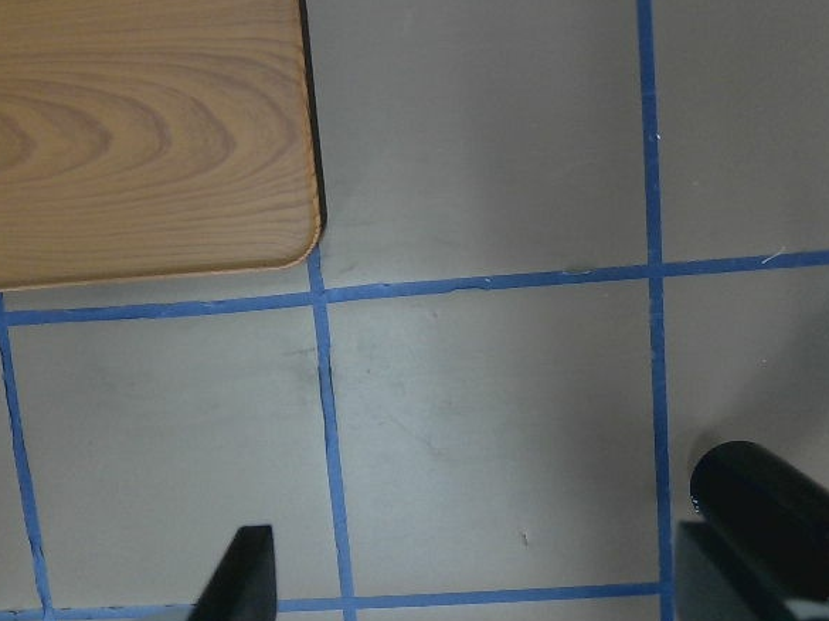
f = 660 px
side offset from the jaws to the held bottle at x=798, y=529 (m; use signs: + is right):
+0.183
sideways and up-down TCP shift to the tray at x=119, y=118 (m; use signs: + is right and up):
-0.226, +0.156
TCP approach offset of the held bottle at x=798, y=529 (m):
0.169
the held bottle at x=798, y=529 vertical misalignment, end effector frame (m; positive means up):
-0.078
